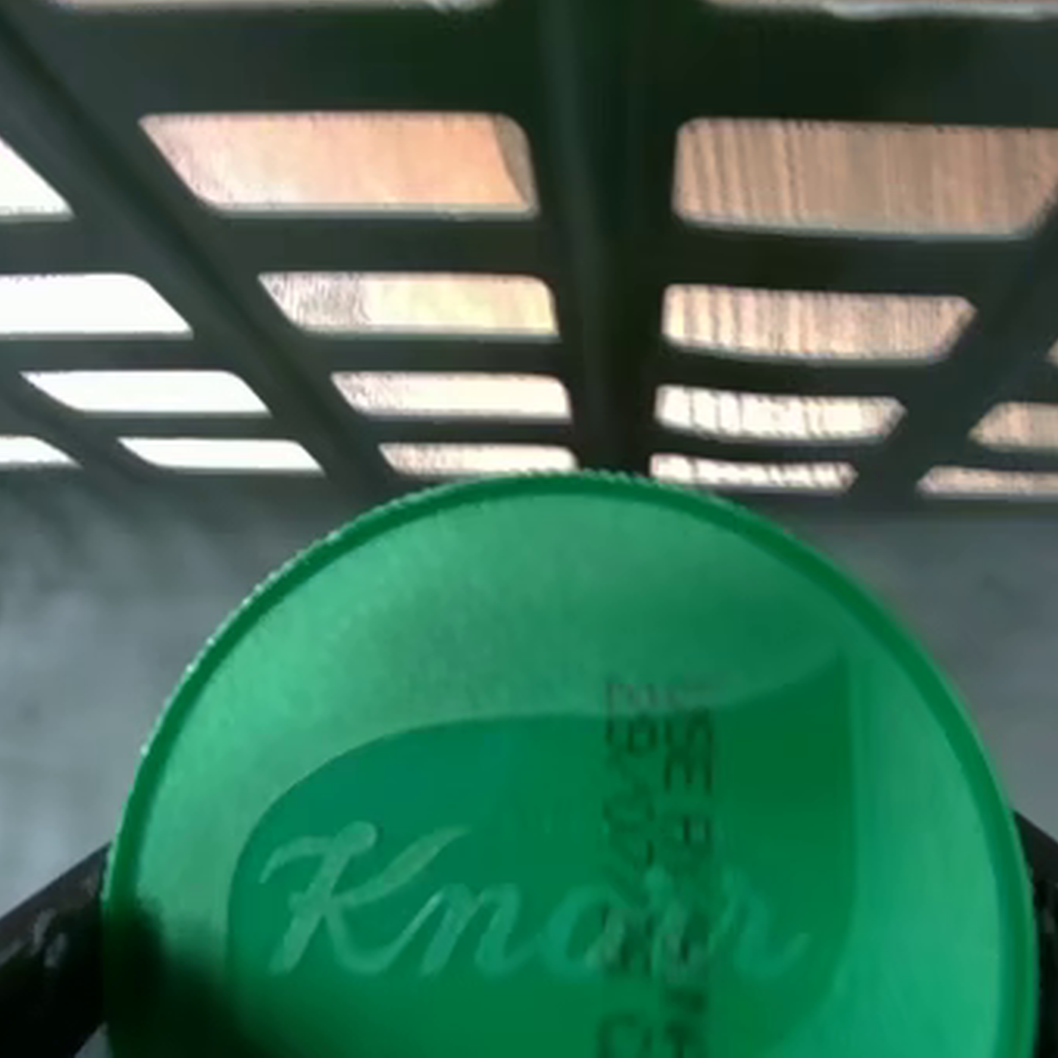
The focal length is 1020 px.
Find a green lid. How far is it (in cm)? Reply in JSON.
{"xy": [566, 806], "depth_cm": 6.7}
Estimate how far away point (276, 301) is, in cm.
9.2
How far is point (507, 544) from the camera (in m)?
0.071
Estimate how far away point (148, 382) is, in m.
0.112
